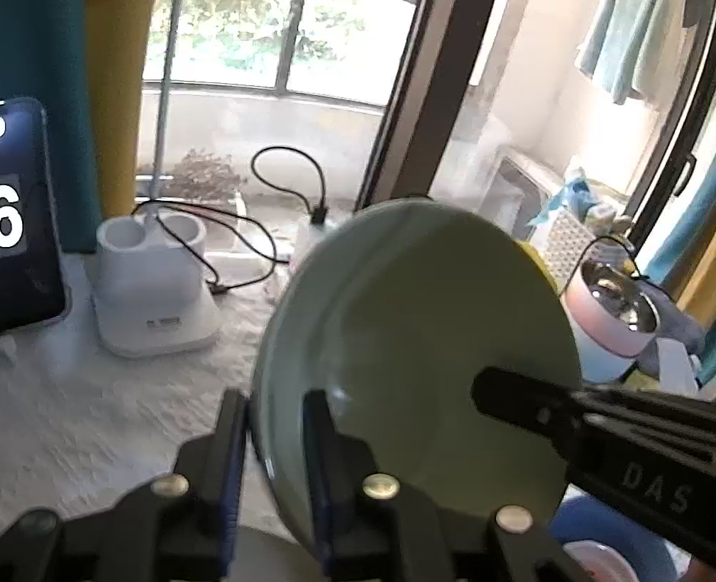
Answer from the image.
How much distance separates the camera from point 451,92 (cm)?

50.2cm or so.

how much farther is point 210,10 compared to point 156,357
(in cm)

Point 210,10 is farther by 114.7cm.

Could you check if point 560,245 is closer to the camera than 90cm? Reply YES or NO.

YES

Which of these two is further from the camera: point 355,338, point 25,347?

Looks like point 25,347.

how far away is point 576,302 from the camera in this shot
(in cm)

Its depth is about 42.1cm.

